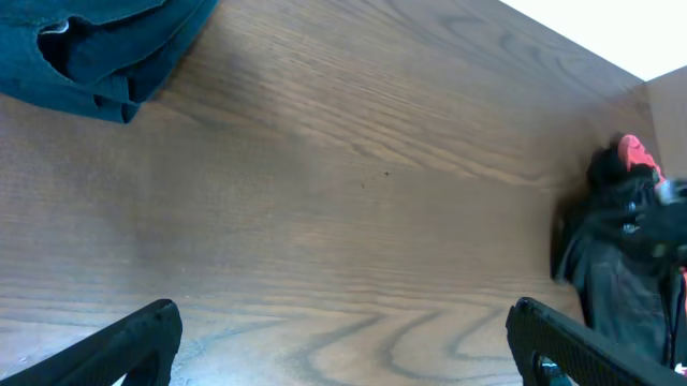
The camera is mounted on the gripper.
offset from gripper axis to the dark cloth @ (87, 71) (centimeters; use signs: + is left and up): (17.3, 4.4)
